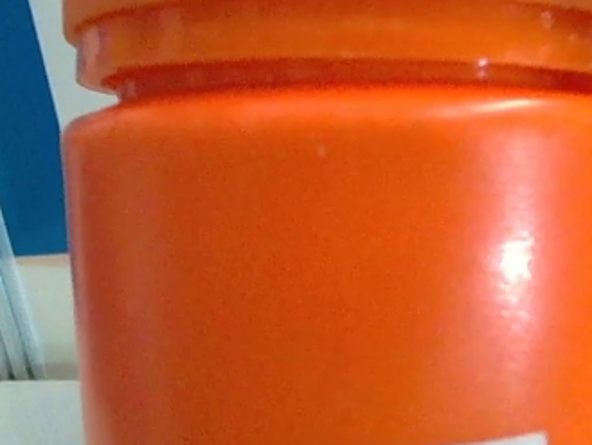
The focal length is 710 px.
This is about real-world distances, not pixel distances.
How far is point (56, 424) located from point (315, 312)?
70.7cm

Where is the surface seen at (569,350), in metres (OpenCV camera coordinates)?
(0.023, 0.011, 0.056)

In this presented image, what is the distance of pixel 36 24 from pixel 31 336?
1.150 ft

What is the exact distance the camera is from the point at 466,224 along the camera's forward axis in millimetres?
53

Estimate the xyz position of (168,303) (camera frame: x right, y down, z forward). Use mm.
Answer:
(-10, 7, 58)

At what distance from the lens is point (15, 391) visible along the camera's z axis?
78.1 centimetres

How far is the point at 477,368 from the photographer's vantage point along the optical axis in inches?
2.13

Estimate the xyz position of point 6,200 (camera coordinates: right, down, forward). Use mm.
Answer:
(-317, -23, 813)

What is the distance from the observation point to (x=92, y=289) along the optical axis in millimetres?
65

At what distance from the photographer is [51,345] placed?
0.850m

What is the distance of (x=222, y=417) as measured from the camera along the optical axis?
0.057 metres

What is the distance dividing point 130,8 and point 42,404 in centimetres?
75.3

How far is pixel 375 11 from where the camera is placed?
5.5cm

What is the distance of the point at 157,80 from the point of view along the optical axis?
0.204ft

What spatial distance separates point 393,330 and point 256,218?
0.013 metres

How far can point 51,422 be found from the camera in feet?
2.298

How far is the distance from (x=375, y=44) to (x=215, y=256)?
2.1 cm

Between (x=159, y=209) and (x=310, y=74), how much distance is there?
0.053ft
